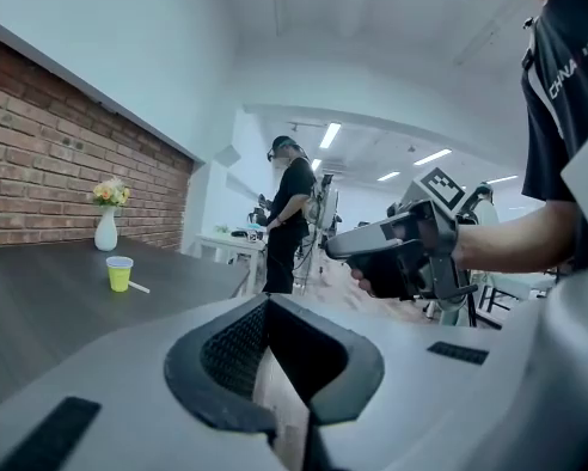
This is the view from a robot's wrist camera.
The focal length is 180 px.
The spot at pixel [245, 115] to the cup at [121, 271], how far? Roughly 1.94 metres
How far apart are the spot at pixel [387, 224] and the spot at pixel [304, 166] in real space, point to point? Roughly 1.28 metres
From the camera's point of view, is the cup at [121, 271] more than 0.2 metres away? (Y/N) Y
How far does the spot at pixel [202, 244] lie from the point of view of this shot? Roughly 1.43 metres
